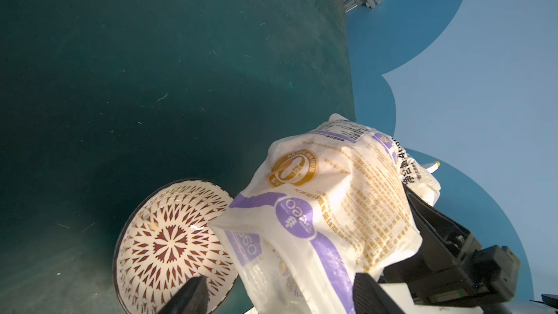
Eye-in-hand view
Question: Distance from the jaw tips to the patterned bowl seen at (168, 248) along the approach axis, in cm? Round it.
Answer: 8

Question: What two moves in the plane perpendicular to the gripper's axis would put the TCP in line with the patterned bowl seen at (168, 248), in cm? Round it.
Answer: 11 to the left; 8 down

